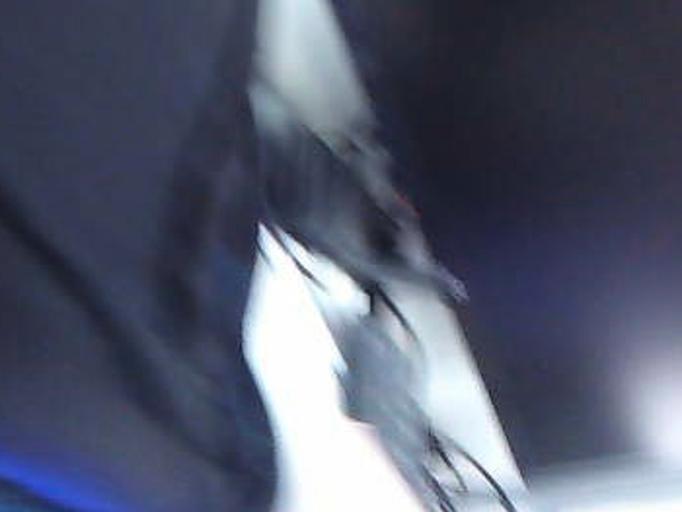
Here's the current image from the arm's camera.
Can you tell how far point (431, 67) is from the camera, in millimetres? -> 520 millimetres.
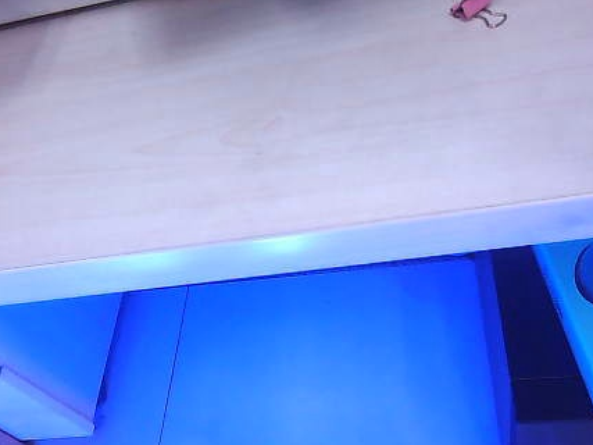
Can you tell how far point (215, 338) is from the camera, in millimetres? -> 1057 millimetres.
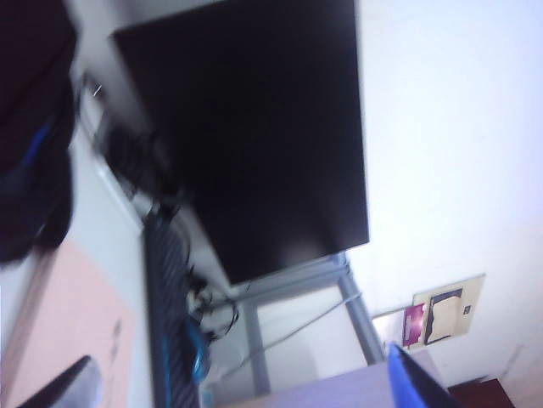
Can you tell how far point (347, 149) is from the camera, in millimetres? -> 659 millimetres.
